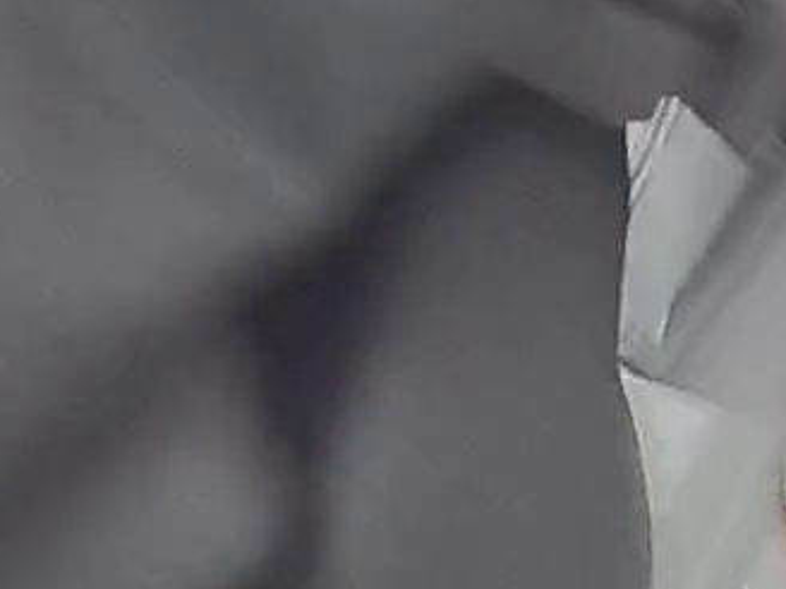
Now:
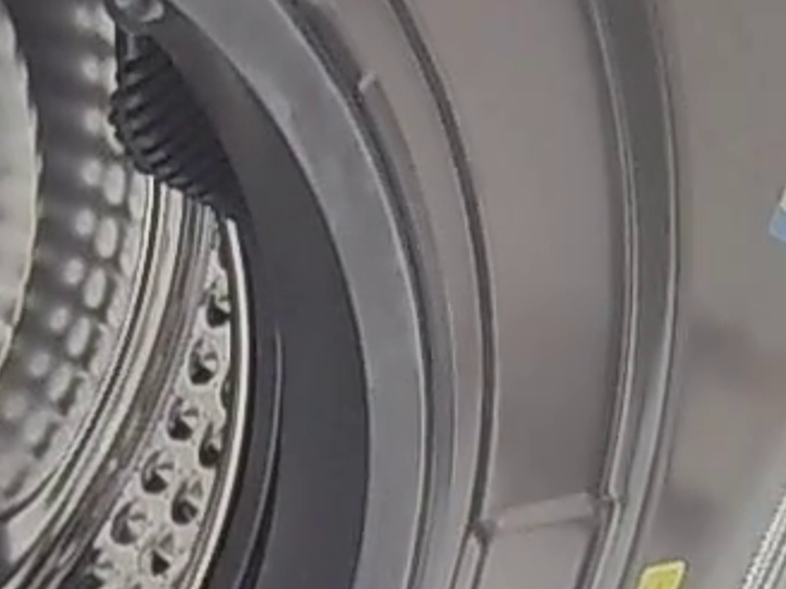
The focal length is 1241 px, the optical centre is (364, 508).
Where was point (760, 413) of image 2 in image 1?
hidden
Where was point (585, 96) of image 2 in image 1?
out of view
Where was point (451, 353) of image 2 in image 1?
hidden
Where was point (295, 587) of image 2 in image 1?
out of view
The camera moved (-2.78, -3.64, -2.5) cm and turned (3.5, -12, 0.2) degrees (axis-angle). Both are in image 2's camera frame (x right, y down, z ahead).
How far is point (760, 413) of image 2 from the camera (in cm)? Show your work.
Same point in image 1: hidden, so can't triangulate
Estimated depth ≈ 34.3 cm
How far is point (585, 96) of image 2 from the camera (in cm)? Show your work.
Same point in image 1: out of view, so can't triangulate
Estimated depth ≈ 26.0 cm
